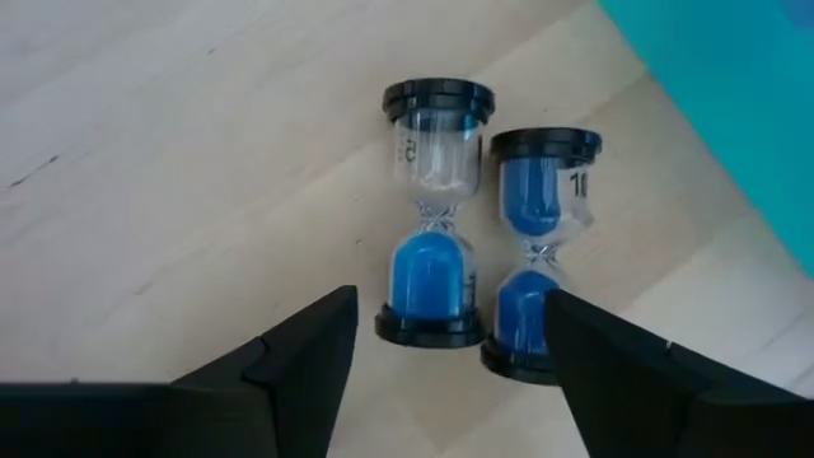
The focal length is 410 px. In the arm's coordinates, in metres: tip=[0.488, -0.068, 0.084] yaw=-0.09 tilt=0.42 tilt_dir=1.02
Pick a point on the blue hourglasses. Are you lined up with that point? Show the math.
Blue hourglasses: at (433, 222)
Where the gripper would land: (411, 285)
Offset right in the picture ≈ 0.012 m
Offset up in the picture ≈ 0.025 m
Picture right, in the arm's axes = (cos(yaw), sin(yaw)) = (cos(-0.09), sin(-0.09)) = (0.996, -0.090)
Picture up, in the arm's axes = (-sin(yaw), cos(yaw)) = (0.090, 0.996)
Move = offset right * picture right + offset up * picture up = 0.012 * (0.996, -0.090) + 0.025 * (0.090, 0.996) = (0.014, 0.024) m
Target = tip + move = (0.488, -0.068) + (0.014, 0.024) = (0.502, -0.044) m
Distance to move = sqrt(0.014^2 + 0.024^2) = 0.028 m
Lined up (within 0.02 m)? 0.028 >= 0.02, so no
